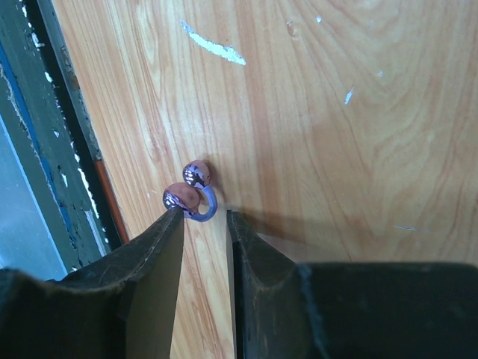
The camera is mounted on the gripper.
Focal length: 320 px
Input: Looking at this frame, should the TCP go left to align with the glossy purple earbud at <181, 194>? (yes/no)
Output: Yes.
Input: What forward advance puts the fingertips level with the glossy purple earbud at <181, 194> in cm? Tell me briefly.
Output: About 0.9 cm.
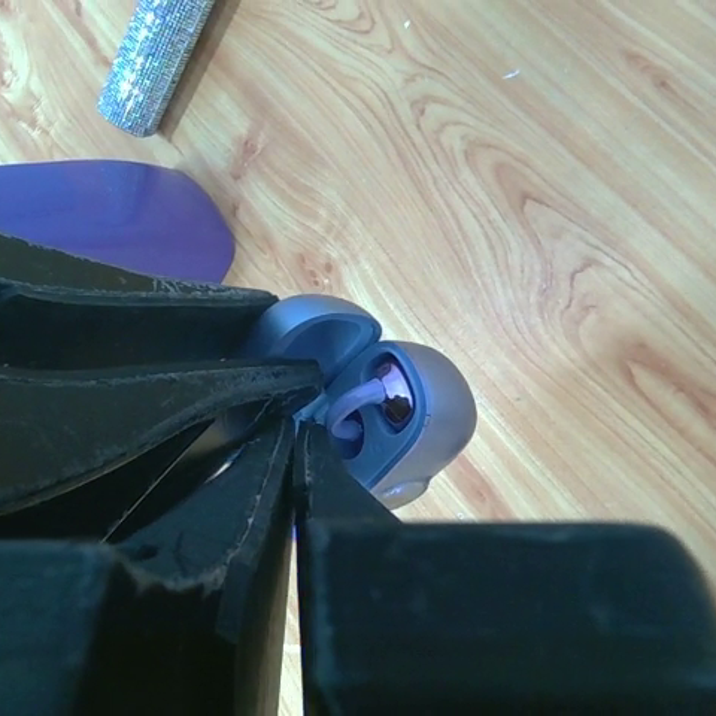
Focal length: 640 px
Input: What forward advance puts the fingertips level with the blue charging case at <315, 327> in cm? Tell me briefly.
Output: About 1.1 cm.
